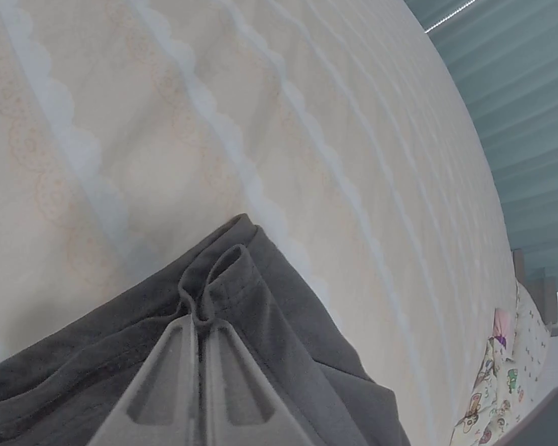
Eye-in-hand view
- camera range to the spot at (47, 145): 8 centimeters.
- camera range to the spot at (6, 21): 6 centimeters.
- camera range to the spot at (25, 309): 7 centimeters.
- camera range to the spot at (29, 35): 7 centimeters.
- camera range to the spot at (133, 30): 11 centimeters.
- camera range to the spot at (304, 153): 18 centimeters.
